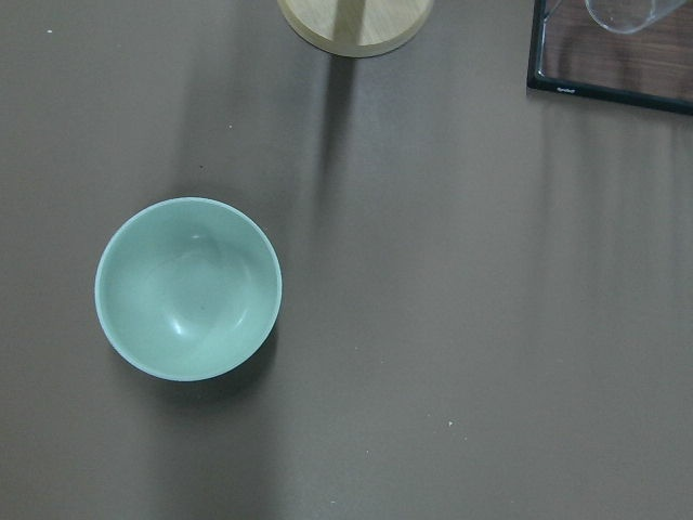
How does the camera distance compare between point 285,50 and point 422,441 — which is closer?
point 422,441

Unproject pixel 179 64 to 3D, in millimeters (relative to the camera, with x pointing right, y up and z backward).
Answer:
(-151, 173, -447)

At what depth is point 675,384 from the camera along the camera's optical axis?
43.5 cm

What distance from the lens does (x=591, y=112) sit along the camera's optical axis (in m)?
0.465

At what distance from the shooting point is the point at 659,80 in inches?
18.31

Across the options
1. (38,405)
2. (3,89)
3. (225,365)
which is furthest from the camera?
(3,89)

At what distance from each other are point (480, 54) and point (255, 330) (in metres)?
0.323

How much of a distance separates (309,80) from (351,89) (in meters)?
0.039

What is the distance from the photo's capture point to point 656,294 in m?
0.445

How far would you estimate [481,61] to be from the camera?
46.5 centimetres

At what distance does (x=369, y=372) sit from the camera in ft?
1.381

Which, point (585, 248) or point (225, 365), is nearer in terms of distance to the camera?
point (225, 365)

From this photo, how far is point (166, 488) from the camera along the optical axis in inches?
15.72

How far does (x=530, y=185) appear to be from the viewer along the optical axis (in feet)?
1.481

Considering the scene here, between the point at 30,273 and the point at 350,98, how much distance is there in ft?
1.021

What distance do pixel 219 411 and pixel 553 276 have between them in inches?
12.13

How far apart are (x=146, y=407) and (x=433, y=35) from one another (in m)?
0.413

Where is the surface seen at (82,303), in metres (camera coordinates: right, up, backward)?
(-0.220, -0.038, -0.415)

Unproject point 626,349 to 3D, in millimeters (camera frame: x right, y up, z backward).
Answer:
(243, -79, -436)

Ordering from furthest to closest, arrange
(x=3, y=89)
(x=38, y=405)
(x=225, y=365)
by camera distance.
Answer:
(x=3, y=89)
(x=38, y=405)
(x=225, y=365)

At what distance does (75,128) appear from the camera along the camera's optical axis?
1.424 ft

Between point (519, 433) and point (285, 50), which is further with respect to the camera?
point (285, 50)

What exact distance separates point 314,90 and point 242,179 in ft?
0.342
